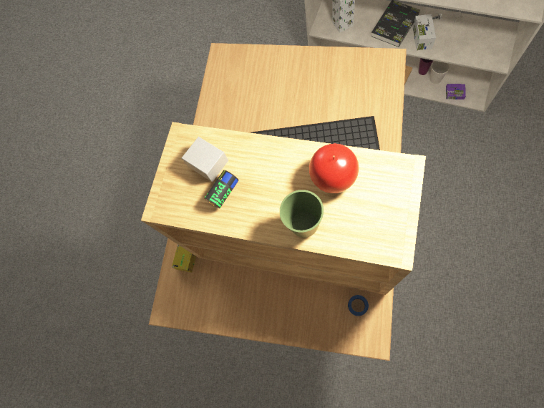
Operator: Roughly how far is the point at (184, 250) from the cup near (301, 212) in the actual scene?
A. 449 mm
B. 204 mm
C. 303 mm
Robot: A
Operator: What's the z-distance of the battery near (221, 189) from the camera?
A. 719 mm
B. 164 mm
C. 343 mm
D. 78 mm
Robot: A
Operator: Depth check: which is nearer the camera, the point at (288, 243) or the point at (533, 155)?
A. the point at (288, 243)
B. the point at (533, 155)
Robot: A
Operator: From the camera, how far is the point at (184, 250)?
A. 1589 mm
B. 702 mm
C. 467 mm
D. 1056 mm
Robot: D
